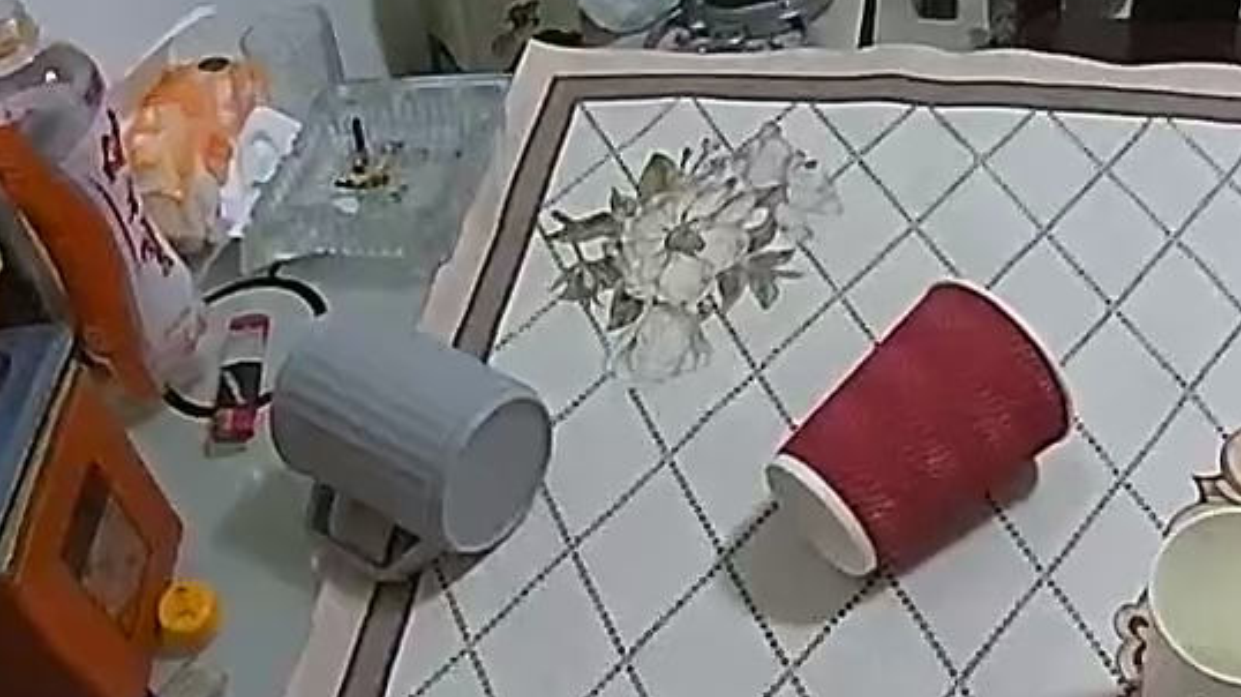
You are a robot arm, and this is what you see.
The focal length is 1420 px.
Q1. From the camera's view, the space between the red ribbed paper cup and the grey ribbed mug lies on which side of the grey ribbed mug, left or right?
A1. Right

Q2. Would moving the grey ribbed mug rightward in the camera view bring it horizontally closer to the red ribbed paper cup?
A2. Yes

